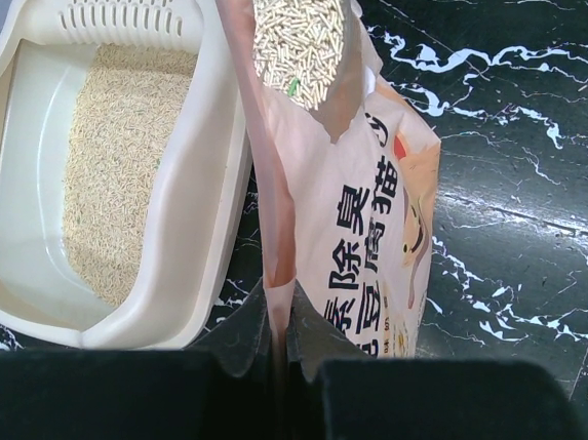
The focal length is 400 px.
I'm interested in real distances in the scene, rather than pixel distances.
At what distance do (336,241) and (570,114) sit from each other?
0.965 ft

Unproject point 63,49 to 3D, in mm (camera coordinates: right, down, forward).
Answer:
(-252, -186, 433)

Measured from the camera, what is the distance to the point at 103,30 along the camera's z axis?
0.376 metres

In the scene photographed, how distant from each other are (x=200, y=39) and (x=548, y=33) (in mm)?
298

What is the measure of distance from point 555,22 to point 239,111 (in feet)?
0.921

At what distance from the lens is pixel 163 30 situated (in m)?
0.354

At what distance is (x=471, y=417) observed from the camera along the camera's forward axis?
31mm

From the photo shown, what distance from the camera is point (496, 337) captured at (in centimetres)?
35.4

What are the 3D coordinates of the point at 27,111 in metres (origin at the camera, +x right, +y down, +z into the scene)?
(-0.293, -0.119, 0.431)

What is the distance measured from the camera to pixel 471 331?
360 millimetres

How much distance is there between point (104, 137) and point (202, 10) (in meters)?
0.207

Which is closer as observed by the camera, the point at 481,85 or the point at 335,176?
the point at 335,176

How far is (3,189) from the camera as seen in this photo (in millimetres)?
423

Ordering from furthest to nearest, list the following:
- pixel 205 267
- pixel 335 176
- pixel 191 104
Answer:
pixel 205 267 → pixel 191 104 → pixel 335 176

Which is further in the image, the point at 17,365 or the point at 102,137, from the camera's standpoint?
the point at 102,137

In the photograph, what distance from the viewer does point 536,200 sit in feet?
1.145

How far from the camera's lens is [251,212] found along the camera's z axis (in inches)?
16.66

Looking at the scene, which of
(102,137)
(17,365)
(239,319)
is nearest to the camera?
(17,365)

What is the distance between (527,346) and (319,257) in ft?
0.929

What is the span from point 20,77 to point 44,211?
0.152 metres

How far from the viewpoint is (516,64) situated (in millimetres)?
357

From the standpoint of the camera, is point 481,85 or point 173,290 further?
point 481,85

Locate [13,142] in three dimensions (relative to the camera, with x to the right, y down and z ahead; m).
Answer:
(-0.303, -0.085, 0.425)
